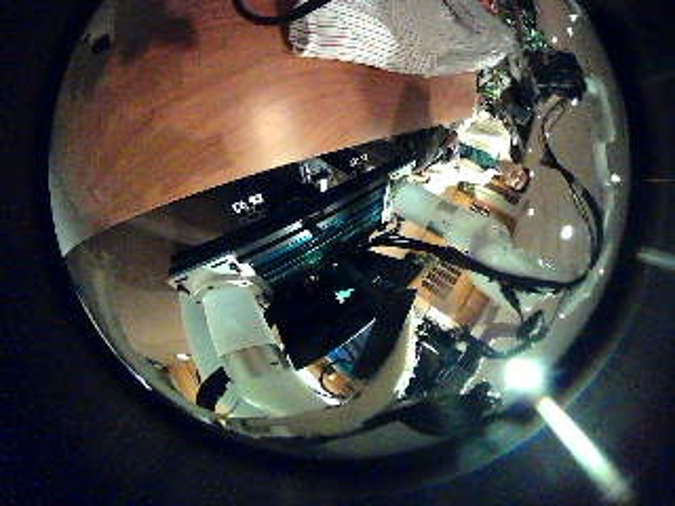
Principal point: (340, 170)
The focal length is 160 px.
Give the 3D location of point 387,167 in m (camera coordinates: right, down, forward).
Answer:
(0.116, -0.008, 0.385)

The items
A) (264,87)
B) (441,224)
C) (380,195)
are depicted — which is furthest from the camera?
(380,195)

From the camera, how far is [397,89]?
0.203m

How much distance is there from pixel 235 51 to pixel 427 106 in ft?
1.022

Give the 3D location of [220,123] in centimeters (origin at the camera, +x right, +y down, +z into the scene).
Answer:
(-8.8, -3.5, 9.7)

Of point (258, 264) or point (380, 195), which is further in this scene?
point (380, 195)

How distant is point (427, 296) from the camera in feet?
10.482

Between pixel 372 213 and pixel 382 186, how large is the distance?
0.077 meters

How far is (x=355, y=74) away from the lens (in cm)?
15.4

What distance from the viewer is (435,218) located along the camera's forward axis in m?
0.314

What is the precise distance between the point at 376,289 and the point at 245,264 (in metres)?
0.252

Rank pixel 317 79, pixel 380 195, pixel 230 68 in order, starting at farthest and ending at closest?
pixel 380 195, pixel 317 79, pixel 230 68

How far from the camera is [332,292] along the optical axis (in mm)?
341

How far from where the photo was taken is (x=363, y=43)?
11.9 cm

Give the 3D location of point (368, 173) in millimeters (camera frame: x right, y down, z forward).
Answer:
(66, 8, 370)

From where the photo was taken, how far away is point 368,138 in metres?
0.202

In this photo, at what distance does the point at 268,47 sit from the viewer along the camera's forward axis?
96 millimetres

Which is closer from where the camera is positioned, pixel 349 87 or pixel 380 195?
pixel 349 87

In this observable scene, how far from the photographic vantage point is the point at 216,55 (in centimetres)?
7.6

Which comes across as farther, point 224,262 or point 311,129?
point 224,262

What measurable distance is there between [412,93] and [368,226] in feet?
1.063

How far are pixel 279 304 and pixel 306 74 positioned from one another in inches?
17.35

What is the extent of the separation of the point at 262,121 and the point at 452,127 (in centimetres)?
107.5
